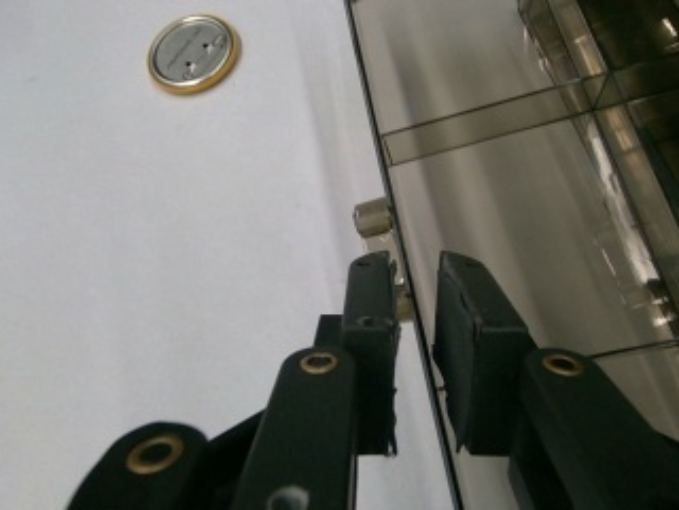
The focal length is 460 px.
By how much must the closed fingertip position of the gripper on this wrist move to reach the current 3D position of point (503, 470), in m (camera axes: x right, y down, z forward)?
(0.032, 0.056, 0.019)

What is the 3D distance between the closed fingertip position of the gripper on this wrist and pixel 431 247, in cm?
6.3

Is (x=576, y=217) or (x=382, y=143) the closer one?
(x=576, y=217)

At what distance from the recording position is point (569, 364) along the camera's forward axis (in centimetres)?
6.7

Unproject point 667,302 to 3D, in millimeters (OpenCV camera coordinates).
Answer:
(108, 16, 144)

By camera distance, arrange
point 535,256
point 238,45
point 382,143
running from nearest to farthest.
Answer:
1. point 535,256
2. point 382,143
3. point 238,45

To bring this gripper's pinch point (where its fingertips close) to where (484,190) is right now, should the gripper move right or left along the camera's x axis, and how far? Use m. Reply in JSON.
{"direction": "right", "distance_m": 0.040}

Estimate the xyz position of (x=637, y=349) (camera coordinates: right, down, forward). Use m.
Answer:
(0.097, 0.031, 0.144)

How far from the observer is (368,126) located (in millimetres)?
194

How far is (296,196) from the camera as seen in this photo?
0.621 ft

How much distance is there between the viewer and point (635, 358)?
0.14 metres

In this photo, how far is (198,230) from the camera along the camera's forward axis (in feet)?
0.63

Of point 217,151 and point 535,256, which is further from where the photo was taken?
point 217,151

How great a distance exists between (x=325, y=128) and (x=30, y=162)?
0.14m

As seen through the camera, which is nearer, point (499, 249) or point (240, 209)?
point (499, 249)

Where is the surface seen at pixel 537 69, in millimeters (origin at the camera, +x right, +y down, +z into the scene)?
(82, -77, 186)

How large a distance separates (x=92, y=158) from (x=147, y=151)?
2.7 cm

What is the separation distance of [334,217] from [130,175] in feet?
0.32

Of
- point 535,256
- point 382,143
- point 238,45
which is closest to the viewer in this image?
point 535,256

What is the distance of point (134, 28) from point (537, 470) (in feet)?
0.87

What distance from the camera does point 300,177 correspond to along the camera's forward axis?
19.2 cm

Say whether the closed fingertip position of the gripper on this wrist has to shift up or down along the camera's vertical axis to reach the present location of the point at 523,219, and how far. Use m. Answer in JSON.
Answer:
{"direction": "up", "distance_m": 0.020}

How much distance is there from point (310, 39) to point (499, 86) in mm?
90

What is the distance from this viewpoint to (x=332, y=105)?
0.20m

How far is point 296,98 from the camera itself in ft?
0.68

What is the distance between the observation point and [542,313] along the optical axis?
0.508ft

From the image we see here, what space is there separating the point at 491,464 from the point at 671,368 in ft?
0.20
